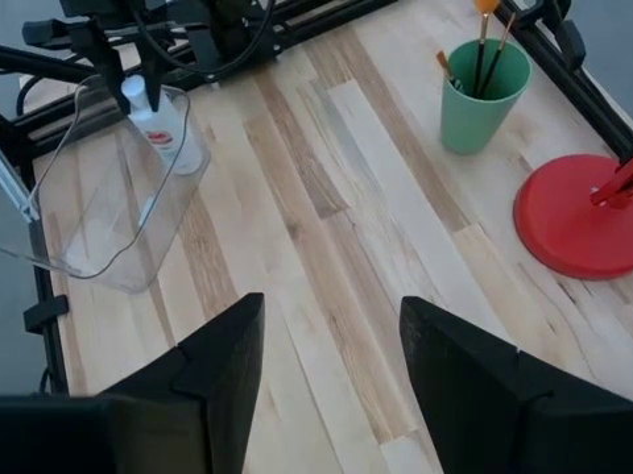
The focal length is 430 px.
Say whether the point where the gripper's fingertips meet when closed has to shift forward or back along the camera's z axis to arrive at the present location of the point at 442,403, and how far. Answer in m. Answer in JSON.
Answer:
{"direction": "back", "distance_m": 0.026}

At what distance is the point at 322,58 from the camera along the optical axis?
64.7 cm

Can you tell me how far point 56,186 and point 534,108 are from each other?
0.68 meters

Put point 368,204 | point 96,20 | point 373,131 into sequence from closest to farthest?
1. point 96,20
2. point 368,204
3. point 373,131

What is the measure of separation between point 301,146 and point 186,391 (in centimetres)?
55.4

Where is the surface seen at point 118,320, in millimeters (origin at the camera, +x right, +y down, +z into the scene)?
(-251, 106, 528)

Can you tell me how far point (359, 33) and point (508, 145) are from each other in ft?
0.93

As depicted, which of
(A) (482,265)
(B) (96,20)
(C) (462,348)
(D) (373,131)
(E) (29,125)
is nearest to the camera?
(C) (462,348)

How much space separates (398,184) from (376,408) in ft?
0.89

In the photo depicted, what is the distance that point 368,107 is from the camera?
60.5 cm

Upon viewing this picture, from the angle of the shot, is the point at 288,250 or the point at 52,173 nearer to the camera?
the point at 288,250

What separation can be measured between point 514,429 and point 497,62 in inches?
19.82

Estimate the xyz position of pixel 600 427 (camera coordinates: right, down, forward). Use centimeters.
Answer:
(3.0, 2.0, 4.7)

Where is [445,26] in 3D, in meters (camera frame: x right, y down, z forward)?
(0.189, -0.311, 0.642)

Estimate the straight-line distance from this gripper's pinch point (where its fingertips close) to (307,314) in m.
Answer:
0.40

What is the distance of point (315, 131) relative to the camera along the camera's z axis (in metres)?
0.60

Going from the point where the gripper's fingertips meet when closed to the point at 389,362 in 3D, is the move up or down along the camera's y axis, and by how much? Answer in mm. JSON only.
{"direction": "down", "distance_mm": 120}

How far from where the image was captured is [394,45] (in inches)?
25.21

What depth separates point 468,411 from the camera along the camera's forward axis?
7.3cm

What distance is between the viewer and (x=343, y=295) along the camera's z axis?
50.8 centimetres

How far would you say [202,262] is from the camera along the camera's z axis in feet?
1.79

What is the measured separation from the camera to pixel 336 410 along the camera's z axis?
46.2 centimetres

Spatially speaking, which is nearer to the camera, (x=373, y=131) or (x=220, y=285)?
(x=220, y=285)

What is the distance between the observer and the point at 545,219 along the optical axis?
48.9 cm

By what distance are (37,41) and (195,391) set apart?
48.5cm

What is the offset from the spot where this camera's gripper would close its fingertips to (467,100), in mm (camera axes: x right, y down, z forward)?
(149, -159, 337)

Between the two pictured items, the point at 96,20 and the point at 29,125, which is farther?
the point at 29,125
